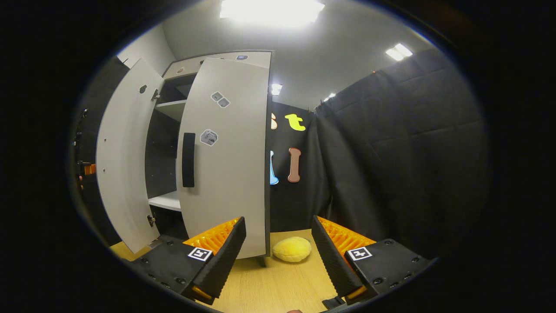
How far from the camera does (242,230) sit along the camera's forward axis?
13.6cm

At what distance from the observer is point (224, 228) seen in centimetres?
11.5

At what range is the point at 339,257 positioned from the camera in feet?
0.224

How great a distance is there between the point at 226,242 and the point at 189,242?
0.109 feet

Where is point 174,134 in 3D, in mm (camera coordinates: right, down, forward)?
(-493, -133, 507)

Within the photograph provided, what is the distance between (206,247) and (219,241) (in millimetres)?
14

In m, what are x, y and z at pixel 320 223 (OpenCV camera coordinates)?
(0.043, 0.075, 0.126)

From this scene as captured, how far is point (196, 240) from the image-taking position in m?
0.083

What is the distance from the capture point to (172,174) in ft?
1.477

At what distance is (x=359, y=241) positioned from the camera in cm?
8.3

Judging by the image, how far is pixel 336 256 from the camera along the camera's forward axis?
7.1 centimetres

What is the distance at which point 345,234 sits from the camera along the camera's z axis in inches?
3.81

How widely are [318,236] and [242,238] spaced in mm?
84

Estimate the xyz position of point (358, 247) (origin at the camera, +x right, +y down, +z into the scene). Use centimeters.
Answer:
(6.4, 8.0, 7.6)

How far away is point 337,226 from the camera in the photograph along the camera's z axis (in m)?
0.113
